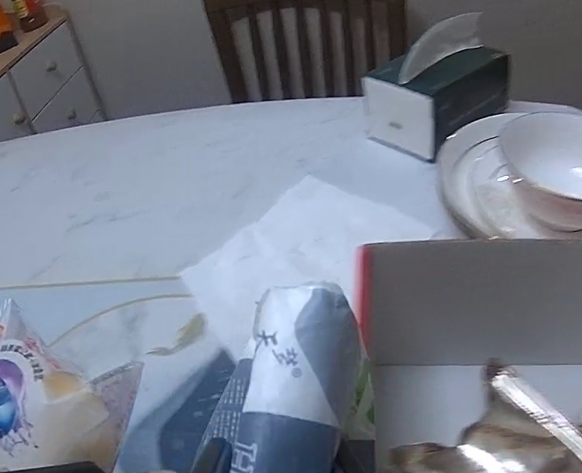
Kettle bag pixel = Not in frame
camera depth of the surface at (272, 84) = 134.1 centimetres
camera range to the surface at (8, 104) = 103.2 centimetres
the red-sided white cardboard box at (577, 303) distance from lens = 30.4 centimetres
